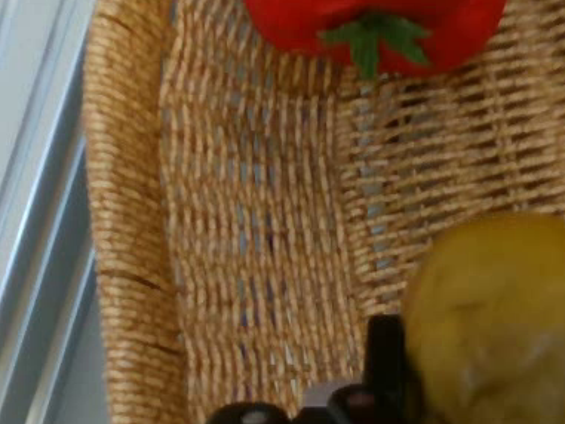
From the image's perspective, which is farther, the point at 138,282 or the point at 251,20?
the point at 251,20

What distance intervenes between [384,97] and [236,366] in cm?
9.6

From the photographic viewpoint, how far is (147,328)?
0.228 m

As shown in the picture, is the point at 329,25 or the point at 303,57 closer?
the point at 329,25

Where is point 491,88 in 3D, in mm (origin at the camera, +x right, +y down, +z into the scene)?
(63, -37, 266)

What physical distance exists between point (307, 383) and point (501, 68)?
110mm

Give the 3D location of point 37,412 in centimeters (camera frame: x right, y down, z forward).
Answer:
(-9.7, 8.0, 36.8)

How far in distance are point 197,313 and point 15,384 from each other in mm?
150

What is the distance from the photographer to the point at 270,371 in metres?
0.257

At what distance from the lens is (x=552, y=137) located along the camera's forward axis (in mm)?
256

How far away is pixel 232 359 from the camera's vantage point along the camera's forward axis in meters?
0.248

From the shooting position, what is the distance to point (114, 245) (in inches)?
9.02

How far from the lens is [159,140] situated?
0.254 m

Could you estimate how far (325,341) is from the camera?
0.263m

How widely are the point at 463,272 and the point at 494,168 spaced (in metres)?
0.101

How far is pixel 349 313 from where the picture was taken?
10.44 inches

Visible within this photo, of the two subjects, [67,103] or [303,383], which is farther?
[67,103]
